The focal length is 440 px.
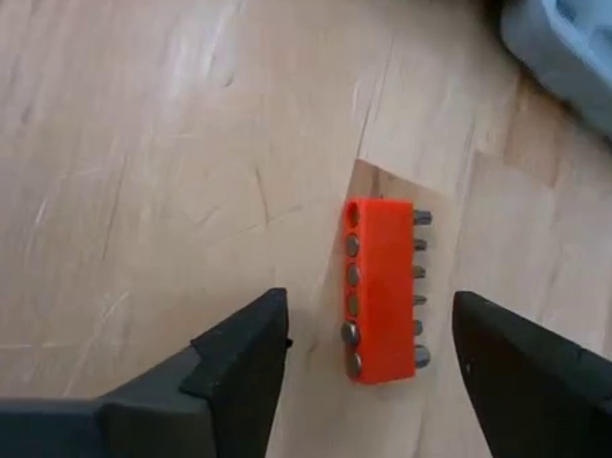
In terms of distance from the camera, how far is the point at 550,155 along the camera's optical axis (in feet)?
0.495

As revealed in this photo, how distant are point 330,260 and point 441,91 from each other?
0.206ft

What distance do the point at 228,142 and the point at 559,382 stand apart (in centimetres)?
8.0

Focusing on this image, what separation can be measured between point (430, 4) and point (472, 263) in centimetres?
8.0

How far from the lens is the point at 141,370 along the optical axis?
9.5 centimetres

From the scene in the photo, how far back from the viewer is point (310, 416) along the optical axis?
107 mm

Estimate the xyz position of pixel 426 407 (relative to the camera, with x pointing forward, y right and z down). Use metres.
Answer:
(0.120, 0.034, 0.050)

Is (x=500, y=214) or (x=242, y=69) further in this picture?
(x=500, y=214)

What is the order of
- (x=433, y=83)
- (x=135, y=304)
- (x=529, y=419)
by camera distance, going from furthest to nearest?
1. (x=433, y=83)
2. (x=135, y=304)
3. (x=529, y=419)

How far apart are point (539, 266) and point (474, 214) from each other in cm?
3.4

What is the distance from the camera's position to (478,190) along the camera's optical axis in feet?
0.440

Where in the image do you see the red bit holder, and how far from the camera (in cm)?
[381,289], 11.2 cm

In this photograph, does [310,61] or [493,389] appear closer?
[493,389]

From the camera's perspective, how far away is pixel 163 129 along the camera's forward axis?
0.316 ft

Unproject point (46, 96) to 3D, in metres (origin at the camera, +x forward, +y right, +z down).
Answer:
(0.088, -0.050, -0.026)

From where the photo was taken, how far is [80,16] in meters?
0.091

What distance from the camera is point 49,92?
0.288 feet

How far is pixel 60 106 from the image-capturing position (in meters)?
0.088
